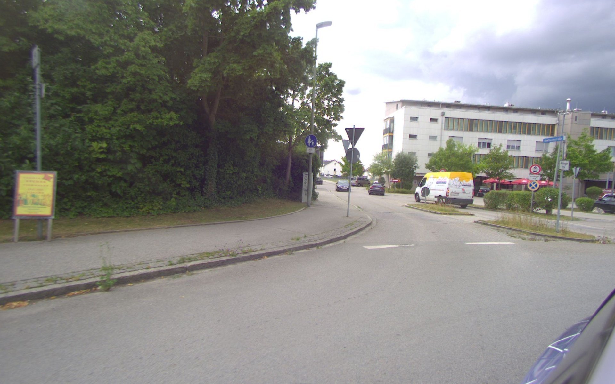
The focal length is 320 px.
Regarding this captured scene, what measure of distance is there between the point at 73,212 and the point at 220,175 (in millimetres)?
4621

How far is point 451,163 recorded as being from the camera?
41660mm

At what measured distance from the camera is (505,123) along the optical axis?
53.7m

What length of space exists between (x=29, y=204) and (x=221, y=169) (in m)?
5.74

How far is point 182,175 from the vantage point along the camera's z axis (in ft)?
32.3

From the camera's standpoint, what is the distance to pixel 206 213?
31.8 feet

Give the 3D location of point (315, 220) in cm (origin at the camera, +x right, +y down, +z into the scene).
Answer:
(37, 98, 1021)

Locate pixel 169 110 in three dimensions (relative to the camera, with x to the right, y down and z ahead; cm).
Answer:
(-385, -215, 915)

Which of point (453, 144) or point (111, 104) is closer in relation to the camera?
point (111, 104)

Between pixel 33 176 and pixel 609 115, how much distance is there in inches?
3113

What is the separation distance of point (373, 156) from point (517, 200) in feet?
114

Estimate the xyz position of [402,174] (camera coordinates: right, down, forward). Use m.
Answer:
(13.72, -1.88, 43.87)

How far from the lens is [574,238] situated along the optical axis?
952cm

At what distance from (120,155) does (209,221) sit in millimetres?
2768

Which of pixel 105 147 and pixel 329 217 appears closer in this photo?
pixel 105 147

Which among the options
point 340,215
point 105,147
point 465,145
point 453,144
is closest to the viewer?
point 105,147

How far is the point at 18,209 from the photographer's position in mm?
5661

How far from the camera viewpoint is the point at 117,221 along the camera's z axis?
25.2 feet

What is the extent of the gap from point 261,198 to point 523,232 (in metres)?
10.2

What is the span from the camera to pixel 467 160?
138 ft

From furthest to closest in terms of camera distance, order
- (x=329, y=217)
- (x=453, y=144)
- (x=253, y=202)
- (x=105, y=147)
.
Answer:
1. (x=453, y=144)
2. (x=253, y=202)
3. (x=329, y=217)
4. (x=105, y=147)

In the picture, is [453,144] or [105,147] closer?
[105,147]

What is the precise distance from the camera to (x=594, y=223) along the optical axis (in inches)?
592
